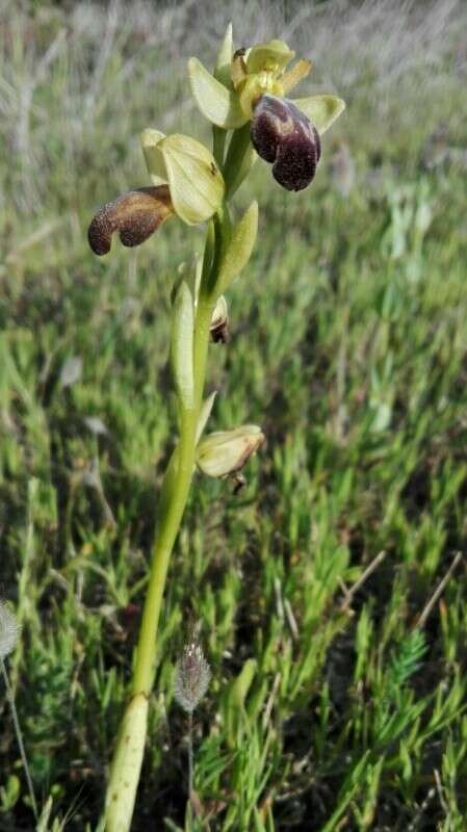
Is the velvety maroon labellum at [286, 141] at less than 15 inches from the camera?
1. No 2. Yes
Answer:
2
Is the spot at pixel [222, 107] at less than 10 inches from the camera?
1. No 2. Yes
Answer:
2
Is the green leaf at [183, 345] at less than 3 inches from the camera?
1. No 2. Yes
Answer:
1
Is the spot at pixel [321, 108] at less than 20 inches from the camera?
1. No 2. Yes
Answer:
2
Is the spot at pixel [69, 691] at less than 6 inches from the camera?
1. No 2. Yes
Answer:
1
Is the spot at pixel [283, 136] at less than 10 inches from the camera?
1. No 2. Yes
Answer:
2
